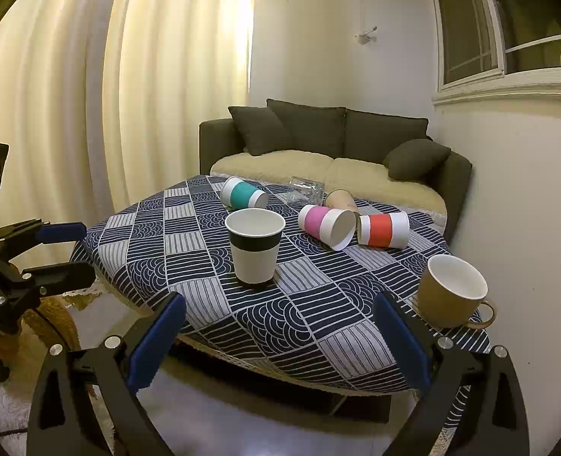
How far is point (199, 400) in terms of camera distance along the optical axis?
47.2 cm

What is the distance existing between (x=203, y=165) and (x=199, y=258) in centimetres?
93.1

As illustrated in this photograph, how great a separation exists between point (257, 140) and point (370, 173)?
2.032 ft

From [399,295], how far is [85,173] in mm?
1056

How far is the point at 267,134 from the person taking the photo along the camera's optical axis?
4.063 ft

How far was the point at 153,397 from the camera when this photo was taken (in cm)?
44.2

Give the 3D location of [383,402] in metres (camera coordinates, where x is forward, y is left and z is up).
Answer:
(0.458, -0.287, -0.479)

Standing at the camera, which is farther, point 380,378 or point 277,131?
point 277,131

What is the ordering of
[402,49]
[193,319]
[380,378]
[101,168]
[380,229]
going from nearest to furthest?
[380,378]
[193,319]
[380,229]
[101,168]
[402,49]

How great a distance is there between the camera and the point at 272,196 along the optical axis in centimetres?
63.1

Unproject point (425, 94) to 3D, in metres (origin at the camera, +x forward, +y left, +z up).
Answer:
(1.158, -0.989, 0.912)

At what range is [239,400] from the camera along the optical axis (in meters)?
0.486

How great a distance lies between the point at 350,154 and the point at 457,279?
1.267 meters

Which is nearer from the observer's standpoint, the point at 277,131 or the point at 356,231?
the point at 356,231

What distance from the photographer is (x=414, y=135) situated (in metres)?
1.147

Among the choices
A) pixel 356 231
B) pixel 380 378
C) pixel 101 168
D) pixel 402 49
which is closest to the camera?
pixel 380 378

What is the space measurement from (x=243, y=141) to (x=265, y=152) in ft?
0.579

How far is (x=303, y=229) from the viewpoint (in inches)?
17.38

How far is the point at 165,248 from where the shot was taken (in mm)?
376

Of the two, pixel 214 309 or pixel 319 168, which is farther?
pixel 319 168

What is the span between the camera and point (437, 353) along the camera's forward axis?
0.201 feet

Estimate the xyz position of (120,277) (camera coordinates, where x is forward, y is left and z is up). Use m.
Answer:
(0.329, 0.280, -0.086)

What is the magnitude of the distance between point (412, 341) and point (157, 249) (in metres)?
0.402
